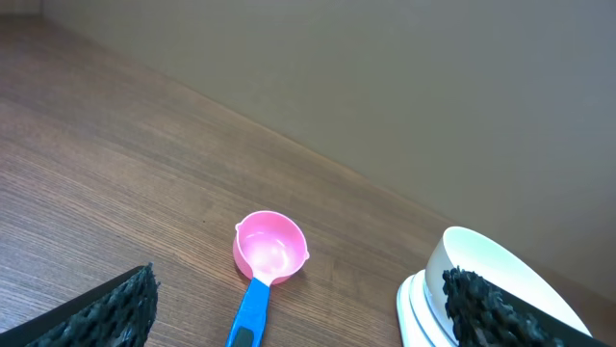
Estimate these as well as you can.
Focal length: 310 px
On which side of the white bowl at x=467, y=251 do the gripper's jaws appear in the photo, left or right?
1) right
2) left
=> 2)
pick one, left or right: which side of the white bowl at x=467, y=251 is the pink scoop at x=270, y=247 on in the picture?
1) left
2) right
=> 1)
